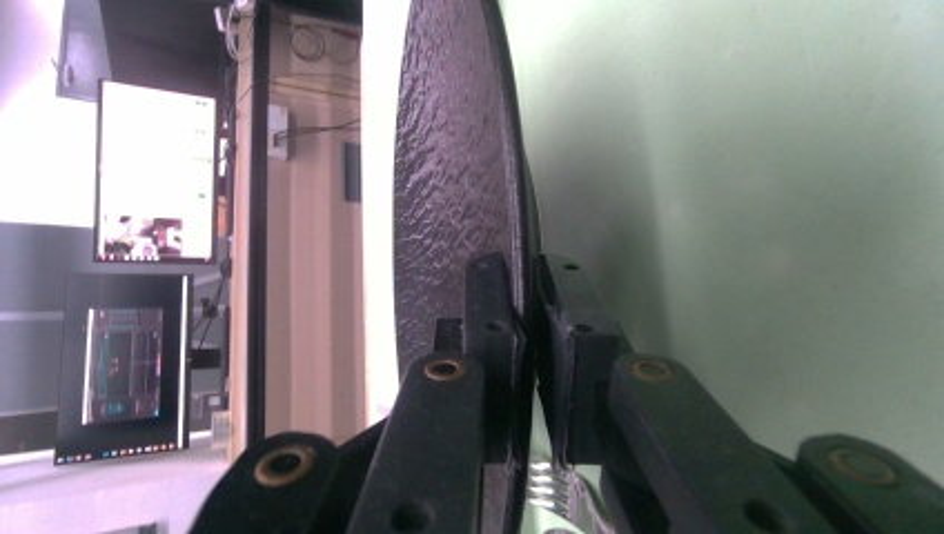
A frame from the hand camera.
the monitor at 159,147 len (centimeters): 62
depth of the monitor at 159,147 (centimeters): 170
